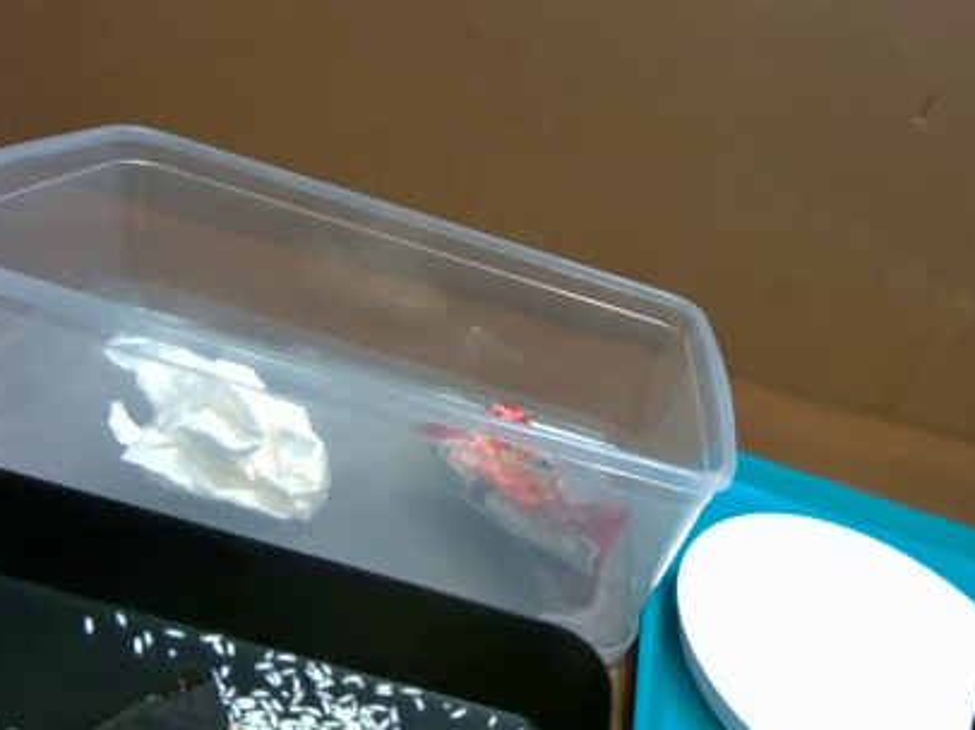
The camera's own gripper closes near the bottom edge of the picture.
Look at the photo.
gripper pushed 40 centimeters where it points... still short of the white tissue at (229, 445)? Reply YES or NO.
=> NO
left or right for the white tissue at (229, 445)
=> Left
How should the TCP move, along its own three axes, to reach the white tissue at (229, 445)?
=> Left by 13.2 centimeters, then down by 5.2 centimeters, then forward by 17.4 centimeters
